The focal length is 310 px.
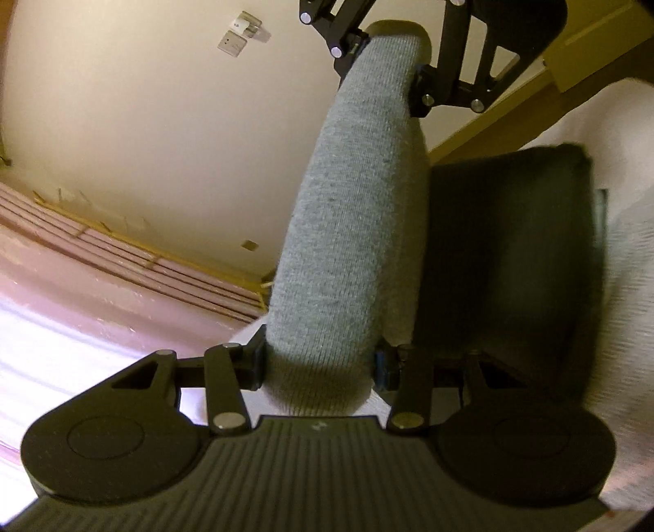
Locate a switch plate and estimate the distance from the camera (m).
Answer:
(233,43), 0.867 m

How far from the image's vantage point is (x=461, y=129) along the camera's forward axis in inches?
47.35

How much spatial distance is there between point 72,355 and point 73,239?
0.668 m

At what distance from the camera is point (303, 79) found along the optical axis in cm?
101.3

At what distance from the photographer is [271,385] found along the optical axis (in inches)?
4.45

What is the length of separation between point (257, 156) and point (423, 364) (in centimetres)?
137.8

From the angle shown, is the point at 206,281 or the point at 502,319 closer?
the point at 502,319

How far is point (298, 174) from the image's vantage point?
1.408 metres

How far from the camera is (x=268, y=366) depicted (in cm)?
11.5

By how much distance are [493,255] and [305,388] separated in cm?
16.8

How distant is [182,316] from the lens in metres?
1.680

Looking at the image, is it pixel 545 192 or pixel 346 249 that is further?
pixel 545 192

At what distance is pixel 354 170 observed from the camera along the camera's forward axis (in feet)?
0.404

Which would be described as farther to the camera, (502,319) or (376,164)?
(502,319)

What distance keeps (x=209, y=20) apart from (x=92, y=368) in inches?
67.68

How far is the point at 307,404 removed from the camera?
0.109m

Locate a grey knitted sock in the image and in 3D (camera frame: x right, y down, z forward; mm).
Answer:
(352, 229), at (12, -14, 119)

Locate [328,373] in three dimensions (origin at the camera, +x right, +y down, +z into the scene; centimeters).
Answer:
(0.2, 4.1, 11.0)

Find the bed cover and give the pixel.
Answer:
[621,287]

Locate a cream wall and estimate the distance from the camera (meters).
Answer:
(164, 143), 1.212 meters

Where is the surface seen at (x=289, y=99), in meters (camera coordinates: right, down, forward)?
(-0.132, -0.657, 1.085)
